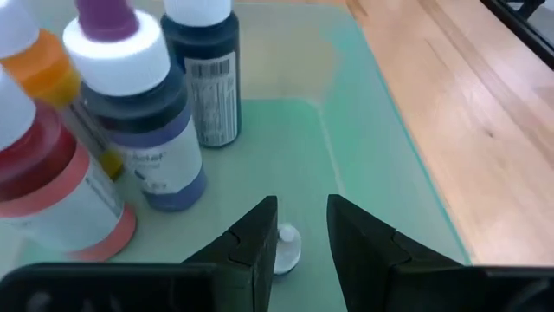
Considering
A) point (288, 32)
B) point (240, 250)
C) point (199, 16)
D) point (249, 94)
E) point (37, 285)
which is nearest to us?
point (37, 285)

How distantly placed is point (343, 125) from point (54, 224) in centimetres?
17.3

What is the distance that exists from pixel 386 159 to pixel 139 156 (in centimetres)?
15.1

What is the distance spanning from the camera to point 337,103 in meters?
0.213

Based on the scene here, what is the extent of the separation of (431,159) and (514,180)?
0.058m

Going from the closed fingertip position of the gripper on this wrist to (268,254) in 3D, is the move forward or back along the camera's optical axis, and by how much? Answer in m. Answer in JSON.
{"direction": "back", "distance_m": 0.034}

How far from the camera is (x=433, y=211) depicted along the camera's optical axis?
0.562 ft

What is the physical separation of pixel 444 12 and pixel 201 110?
330mm

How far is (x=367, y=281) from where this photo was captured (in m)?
0.070

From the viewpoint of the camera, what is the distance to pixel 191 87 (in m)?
0.139

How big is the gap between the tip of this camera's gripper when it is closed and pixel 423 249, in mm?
50

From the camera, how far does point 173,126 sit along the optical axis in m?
0.108

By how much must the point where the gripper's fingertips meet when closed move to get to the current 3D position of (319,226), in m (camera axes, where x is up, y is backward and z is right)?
(-0.019, -0.049, 0.013)

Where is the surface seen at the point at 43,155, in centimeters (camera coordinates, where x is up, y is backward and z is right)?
(0.1, -8.3, -7.0)

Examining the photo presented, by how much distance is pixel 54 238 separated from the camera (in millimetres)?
108

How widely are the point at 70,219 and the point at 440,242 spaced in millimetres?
181

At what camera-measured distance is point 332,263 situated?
0.147 metres

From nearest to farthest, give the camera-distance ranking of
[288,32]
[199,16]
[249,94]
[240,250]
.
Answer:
[240,250], [199,16], [288,32], [249,94]

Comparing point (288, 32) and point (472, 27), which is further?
point (472, 27)

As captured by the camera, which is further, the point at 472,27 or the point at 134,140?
the point at 472,27

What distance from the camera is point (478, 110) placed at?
0.231m

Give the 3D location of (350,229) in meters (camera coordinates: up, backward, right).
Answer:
(-0.020, -0.080, 0.020)

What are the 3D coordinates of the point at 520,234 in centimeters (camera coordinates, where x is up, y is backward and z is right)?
(-4.6, -16.8, 14.6)

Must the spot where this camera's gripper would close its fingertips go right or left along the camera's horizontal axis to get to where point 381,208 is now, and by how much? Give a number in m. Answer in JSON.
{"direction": "right", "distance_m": 0.051}

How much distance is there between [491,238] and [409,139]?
0.080 metres

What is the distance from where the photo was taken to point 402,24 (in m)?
0.301

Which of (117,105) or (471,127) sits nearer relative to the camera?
(117,105)
